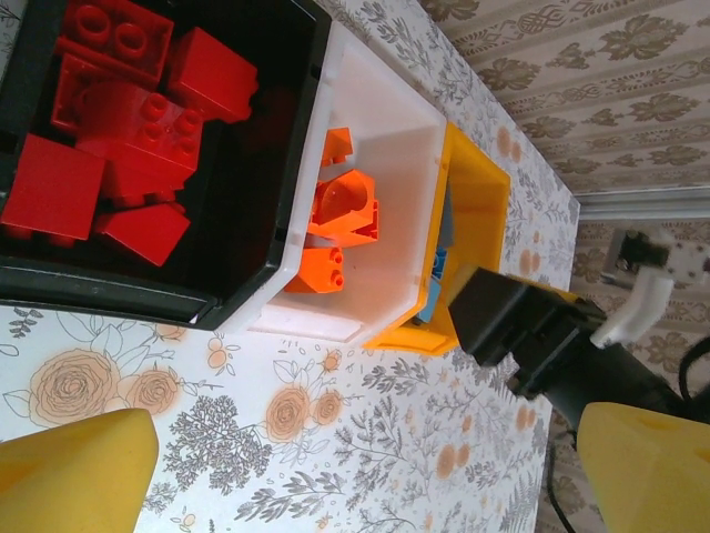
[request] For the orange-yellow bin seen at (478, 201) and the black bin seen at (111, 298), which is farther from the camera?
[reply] The orange-yellow bin.
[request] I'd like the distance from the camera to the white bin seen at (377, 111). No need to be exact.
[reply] 30 centimetres.
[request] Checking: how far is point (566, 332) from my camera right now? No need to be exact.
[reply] 24 centimetres.
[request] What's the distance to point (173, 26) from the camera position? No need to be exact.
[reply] 21 centimetres.
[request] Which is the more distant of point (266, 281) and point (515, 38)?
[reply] Point (515, 38).
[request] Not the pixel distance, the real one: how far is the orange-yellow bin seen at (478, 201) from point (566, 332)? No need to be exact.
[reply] 20 centimetres.
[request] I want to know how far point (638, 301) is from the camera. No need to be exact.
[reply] 24 centimetres.
